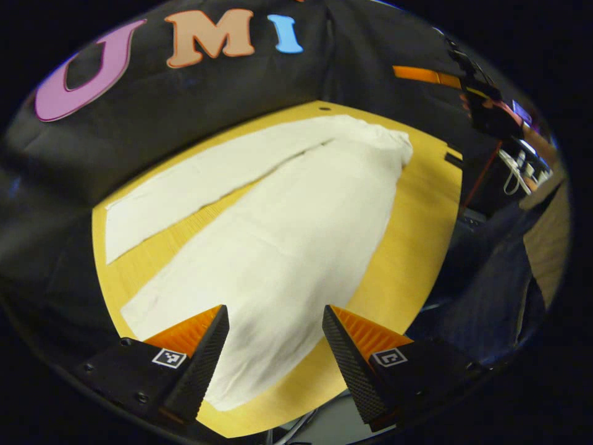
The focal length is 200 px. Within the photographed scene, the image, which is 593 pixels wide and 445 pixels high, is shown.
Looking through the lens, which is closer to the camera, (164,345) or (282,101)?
(164,345)

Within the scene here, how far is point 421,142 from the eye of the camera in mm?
448

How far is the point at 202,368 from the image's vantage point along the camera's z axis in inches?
2.42

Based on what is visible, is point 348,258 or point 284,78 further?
point 284,78

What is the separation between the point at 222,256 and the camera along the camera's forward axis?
0.213m

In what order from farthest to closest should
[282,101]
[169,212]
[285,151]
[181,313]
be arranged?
[282,101] > [285,151] > [169,212] > [181,313]

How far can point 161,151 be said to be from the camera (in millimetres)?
344

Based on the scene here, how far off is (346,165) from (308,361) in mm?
324

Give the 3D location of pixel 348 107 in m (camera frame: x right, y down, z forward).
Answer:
(0.207, -0.484, 0.607)

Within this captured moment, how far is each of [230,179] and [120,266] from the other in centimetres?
23.5

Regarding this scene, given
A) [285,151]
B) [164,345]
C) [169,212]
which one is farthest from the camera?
[285,151]

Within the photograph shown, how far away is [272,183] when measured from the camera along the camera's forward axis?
29.1cm

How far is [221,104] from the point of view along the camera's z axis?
0.377m

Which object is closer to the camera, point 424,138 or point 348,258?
point 348,258

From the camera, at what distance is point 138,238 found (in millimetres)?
221

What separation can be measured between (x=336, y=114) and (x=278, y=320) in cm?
64.9

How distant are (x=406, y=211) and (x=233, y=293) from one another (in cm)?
26.7

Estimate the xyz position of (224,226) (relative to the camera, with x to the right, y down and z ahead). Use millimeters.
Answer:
(-92, 6, 241)

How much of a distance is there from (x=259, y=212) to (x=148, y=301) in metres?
0.195

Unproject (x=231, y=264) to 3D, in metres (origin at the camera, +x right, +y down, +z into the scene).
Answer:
(-0.071, 0.053, 0.207)

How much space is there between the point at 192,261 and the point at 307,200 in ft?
0.569

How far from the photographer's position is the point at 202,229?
0.782 feet

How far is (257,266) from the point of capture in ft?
0.676
